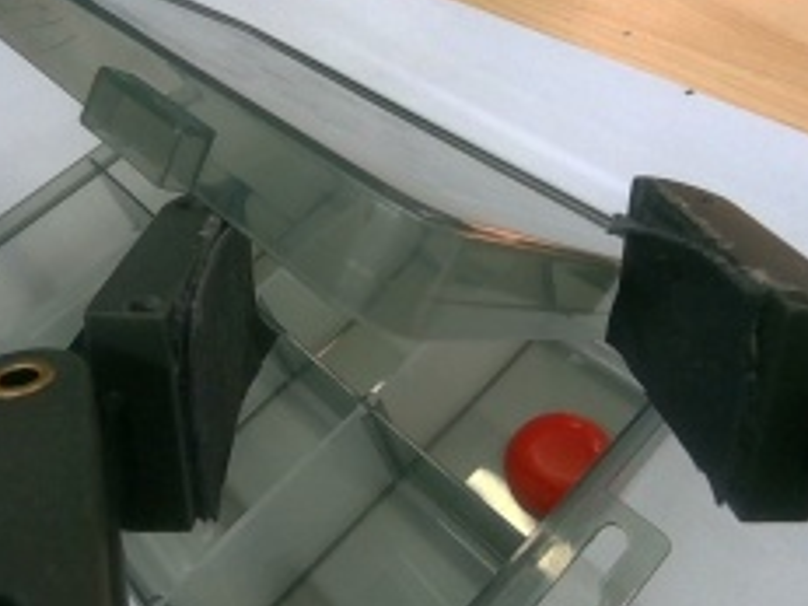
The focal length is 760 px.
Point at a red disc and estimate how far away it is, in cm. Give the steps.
Pixel: (561, 439)
Endpoints: (513, 493), (581, 418)
Size in pixels = √((581 − 513)² + (493 − 418)²) = 101 px
True size ≈ 2.7 cm
Depth = focal length × true size / size in pixels = 760 × 2.7 / 101 = 20.3 cm
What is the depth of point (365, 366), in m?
0.235
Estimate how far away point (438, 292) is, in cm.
8.0
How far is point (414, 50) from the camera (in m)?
0.329
